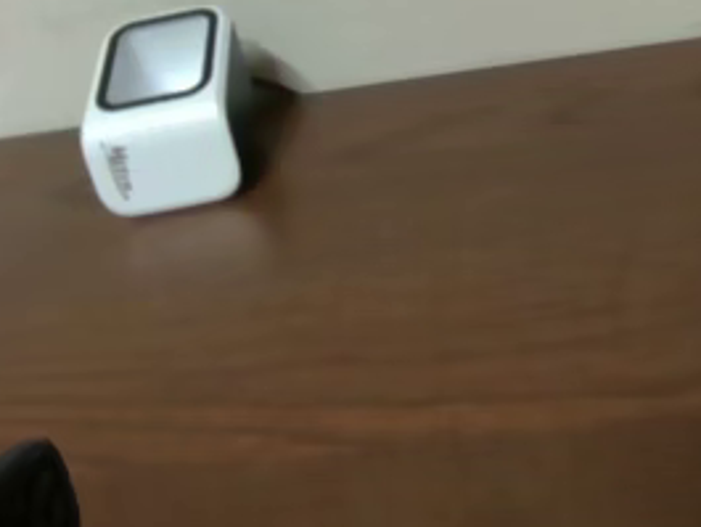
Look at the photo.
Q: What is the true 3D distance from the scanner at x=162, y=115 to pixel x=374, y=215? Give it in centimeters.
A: approx. 13.0 centimetres
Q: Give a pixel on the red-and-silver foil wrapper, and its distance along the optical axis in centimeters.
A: I don't see any red-and-silver foil wrapper in this image.
